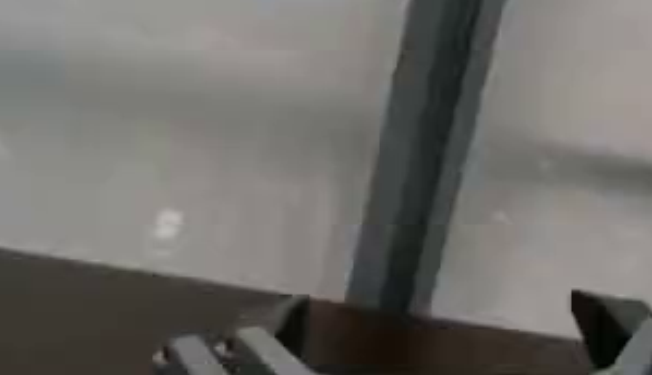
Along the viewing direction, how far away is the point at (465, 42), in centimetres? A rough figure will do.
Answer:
77 cm.
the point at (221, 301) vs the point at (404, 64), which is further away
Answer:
The point at (404, 64).
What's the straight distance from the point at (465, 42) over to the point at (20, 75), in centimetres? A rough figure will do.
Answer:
46 cm.
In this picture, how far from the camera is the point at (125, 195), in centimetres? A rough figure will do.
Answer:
80 cm.
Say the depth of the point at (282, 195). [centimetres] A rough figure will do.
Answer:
81 cm.
